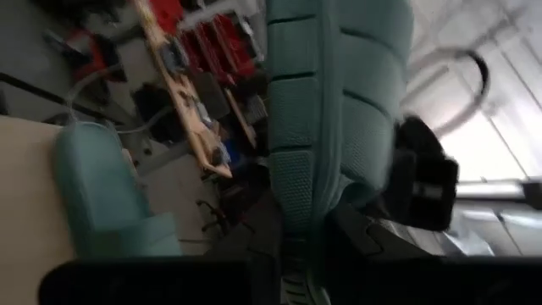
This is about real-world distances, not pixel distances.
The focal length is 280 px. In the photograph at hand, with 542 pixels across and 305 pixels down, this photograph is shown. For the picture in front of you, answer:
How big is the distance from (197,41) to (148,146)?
2.482 meters

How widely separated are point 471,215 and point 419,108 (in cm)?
154.5

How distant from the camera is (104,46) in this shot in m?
2.254

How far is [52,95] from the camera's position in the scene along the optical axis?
1.882 meters

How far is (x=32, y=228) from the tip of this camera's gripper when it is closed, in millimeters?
251

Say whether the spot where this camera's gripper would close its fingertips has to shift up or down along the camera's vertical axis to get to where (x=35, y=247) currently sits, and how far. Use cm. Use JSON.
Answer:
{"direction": "down", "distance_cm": 5.8}

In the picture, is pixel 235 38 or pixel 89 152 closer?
pixel 89 152

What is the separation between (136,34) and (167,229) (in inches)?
103.66

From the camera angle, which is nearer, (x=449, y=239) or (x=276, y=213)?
(x=276, y=213)

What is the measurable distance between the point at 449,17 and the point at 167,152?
8.668 feet

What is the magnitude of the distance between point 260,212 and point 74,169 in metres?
0.272

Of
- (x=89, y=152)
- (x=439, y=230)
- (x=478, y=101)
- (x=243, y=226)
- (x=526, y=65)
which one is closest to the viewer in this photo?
(x=243, y=226)

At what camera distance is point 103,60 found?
217.5 cm

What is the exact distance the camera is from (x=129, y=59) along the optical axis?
8.097ft

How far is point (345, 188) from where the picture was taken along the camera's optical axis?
0.092 meters

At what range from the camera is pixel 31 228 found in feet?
0.757

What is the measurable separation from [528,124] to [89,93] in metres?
3.556

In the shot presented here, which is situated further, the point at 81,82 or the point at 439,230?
the point at 81,82

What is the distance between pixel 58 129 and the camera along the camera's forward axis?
310mm

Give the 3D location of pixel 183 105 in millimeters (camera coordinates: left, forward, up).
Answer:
(648, 1987, 360)

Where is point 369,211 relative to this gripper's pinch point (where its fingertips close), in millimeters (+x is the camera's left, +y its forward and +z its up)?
(-65, 102, -24)

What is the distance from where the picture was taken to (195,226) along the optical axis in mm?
3174

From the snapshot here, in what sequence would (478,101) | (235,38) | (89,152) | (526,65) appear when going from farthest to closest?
(235,38) → (478,101) → (526,65) → (89,152)

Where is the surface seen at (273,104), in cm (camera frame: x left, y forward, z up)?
(0.0, 8.9, 1.6)

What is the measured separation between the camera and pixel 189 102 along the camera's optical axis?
7.070ft

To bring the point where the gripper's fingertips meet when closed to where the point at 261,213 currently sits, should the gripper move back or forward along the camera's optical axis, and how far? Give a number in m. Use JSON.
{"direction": "back", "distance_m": 0.028}

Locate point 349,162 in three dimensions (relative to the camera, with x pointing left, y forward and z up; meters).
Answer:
(-0.024, 0.087, -0.002)
